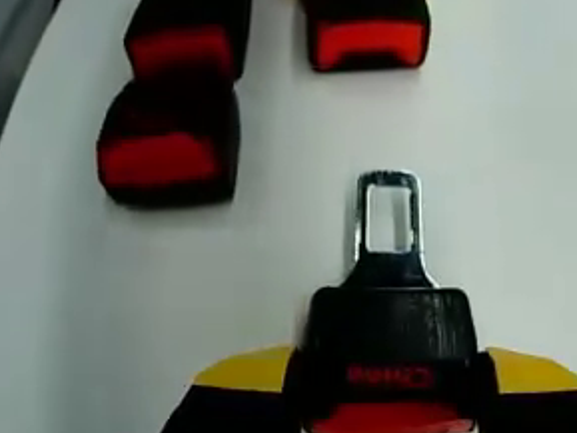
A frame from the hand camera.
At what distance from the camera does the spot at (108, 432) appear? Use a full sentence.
From the lens, the spot at (108, 432) is about 138 millimetres away.
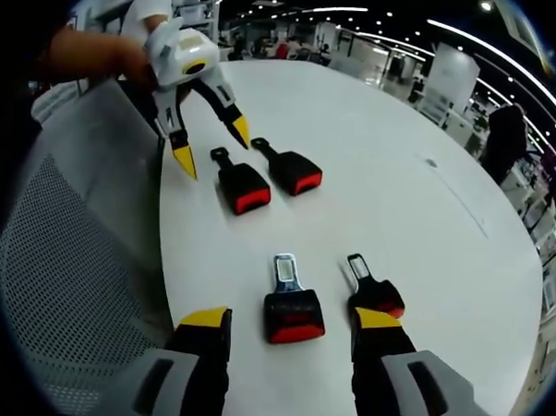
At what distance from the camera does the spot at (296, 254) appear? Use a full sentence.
From the lens, the spot at (296, 254) is about 217 millimetres away.
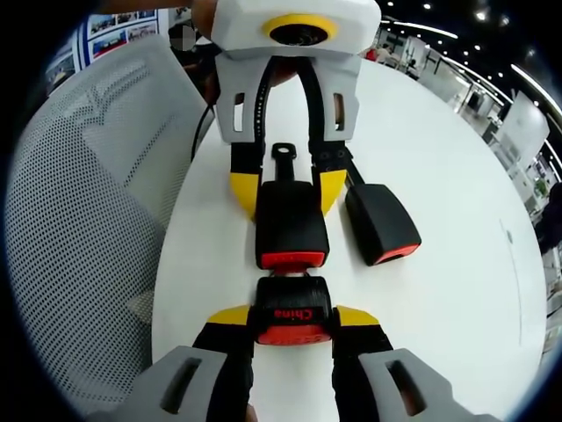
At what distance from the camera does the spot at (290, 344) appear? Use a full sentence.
From the lens, the spot at (290, 344) is about 100 millimetres away.
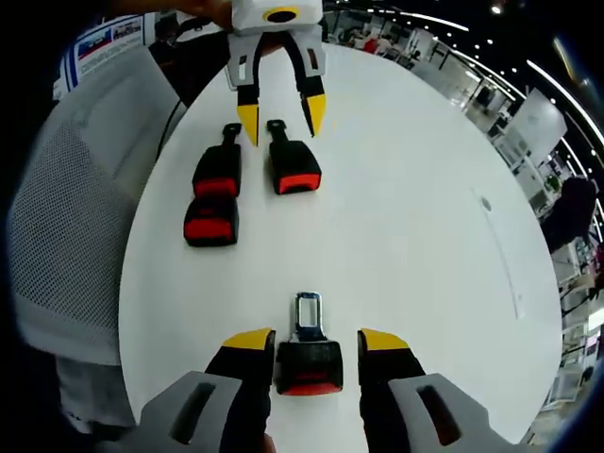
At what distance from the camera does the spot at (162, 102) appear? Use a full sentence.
From the lens, the spot at (162, 102) is about 234 millimetres away.
